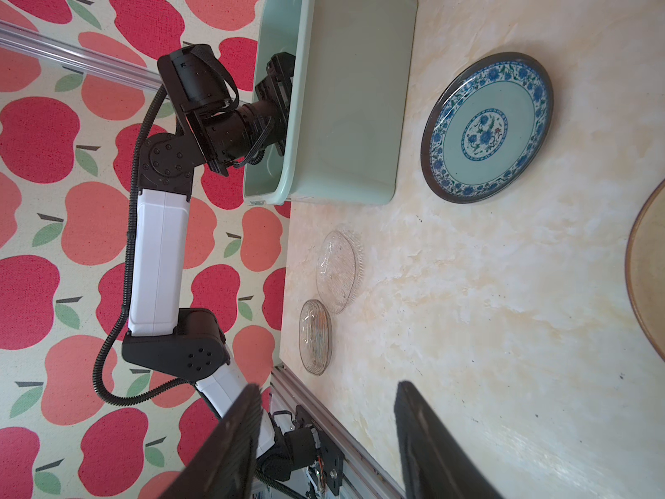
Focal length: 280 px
measured depth of the surface at (x=612, y=80) (mm) = 225
proximity winner the surface at (x=62, y=439) vs the surface at (x=566, y=268) = surface at (x=566, y=268)
distance from the surface at (x=620, y=355) to the surface at (x=28, y=443) (mm) = 1006
the surface at (x=620, y=355) depth (mm) = 217
which nearer the surface at (x=362, y=39) vs the surface at (x=616, y=405) = surface at (x=616, y=405)
the surface at (x=28, y=443) distance to camera (mm) = 605
dist the surface at (x=62, y=439) to the surface at (x=566, y=268) (mm) = 979
